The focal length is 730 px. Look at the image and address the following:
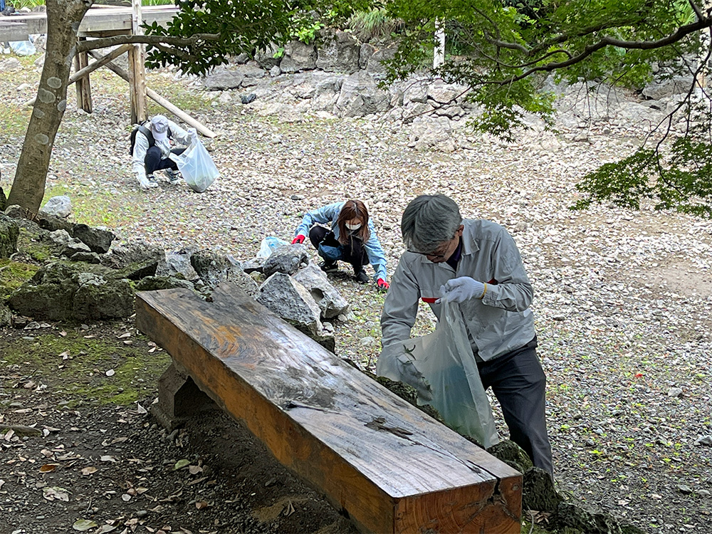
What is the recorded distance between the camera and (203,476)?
9.03ft

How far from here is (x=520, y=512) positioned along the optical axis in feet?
5.99

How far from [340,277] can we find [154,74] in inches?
456

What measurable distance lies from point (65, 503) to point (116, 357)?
1.33m

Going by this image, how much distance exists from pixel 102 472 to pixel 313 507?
2.86 ft

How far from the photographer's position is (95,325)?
4125mm

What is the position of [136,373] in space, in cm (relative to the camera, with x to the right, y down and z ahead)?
(-111, 54, 366)

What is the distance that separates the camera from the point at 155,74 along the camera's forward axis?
1753cm

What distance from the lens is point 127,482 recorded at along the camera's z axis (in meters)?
2.71

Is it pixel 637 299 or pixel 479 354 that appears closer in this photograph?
pixel 479 354

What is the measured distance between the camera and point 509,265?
306cm

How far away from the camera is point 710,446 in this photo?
505 centimetres

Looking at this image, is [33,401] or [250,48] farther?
[250,48]

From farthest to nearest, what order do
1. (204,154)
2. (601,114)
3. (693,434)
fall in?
(601,114), (204,154), (693,434)

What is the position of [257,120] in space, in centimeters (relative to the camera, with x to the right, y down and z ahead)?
(-207, -307, 1523)

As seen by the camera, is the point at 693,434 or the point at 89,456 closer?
the point at 89,456

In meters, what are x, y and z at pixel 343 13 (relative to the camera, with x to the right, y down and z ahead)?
(-0.10, -2.00, 5.71)

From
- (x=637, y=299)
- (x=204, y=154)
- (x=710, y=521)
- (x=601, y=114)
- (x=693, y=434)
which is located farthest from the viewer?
(x=601, y=114)

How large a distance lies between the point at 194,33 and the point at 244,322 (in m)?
3.72

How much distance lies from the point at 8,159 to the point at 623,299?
951cm

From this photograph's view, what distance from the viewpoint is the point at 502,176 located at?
12.4 m

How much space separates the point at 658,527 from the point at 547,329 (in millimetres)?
3373

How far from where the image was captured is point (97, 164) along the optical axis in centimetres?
1213
